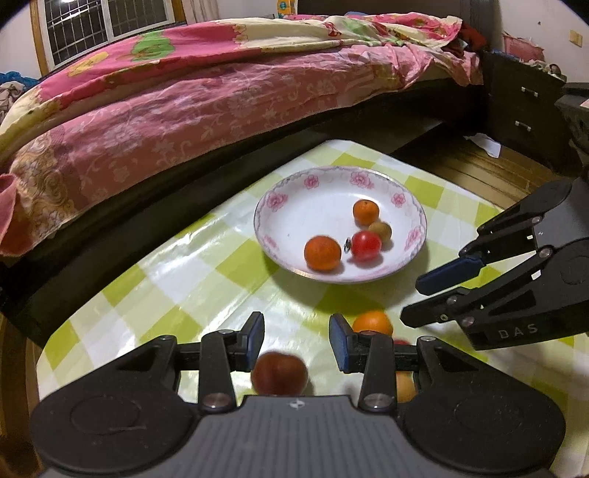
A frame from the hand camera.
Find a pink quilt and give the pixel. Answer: (184, 96)
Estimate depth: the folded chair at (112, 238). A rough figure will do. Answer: I can't see the folded chair here.
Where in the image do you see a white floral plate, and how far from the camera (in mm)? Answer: (295, 191), 329 mm
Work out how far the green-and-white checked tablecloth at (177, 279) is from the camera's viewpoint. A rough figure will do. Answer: It's roughly 270 mm from the lens.
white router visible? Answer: No.
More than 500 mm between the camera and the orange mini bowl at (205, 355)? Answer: The camera can't see the orange mini bowl from here.
